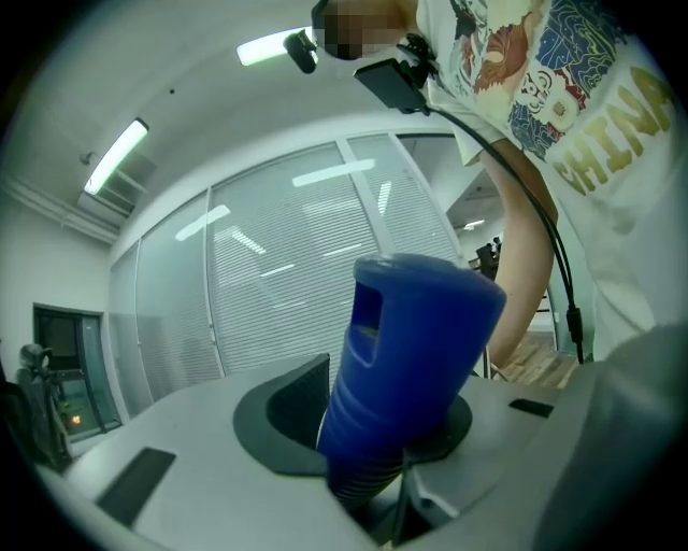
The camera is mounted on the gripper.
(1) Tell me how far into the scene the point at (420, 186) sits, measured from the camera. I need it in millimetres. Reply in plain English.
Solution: In this image, the depth of the point at (420, 186) is roughly 1065 mm.
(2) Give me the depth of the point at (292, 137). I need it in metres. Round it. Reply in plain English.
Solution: The camera is separated from the point at (292, 137) by 1.18 m.
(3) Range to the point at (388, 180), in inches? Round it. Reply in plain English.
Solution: The range from the camera to the point at (388, 180) is 42 in.
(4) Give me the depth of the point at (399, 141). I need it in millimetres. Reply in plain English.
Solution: The estimated depth of the point at (399, 141) from the camera is 1152 mm.
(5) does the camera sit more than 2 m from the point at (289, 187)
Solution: Nope.
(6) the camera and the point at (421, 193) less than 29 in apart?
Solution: Nope.
